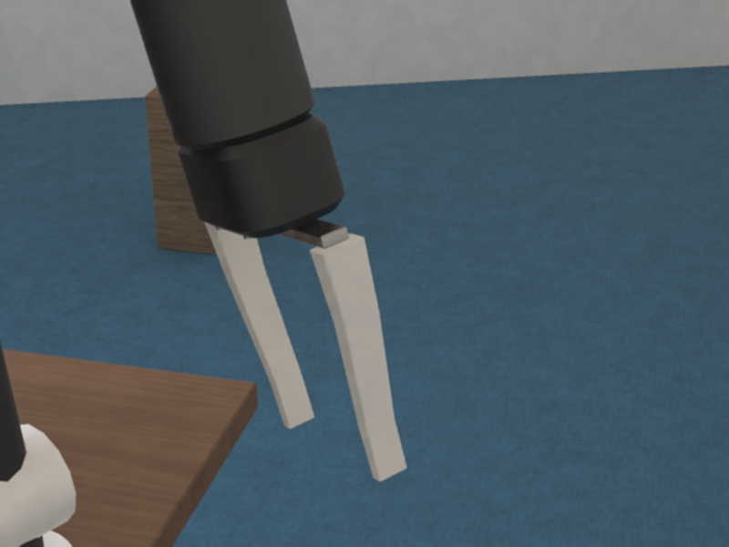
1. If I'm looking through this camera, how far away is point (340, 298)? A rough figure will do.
~633 mm
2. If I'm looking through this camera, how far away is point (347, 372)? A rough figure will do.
~658 mm
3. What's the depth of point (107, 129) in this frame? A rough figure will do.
~3836 mm
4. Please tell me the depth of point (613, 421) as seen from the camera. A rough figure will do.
~2551 mm
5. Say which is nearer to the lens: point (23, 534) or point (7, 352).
point (23, 534)
